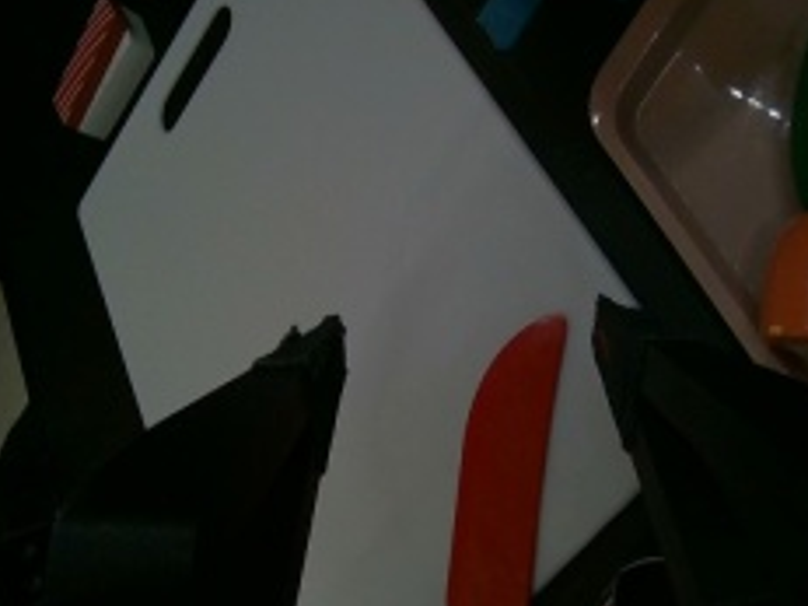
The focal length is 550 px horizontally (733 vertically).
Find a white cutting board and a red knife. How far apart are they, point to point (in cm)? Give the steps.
White cutting board: pixel (341, 152), depth ≈ 35.8 cm
Red knife: pixel (508, 432), depth ≈ 27.4 cm
Offset in the image plane ≈ 15.5 cm
Depth offset = 35.8 − 27.4 = 8.4 cm
Total distance = √(offset in the image plane² + depth offset²) = √(15.5² + 8.4²) = 17.6 cm
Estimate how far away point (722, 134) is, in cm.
25.2
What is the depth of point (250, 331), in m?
0.379
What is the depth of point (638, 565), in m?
0.214
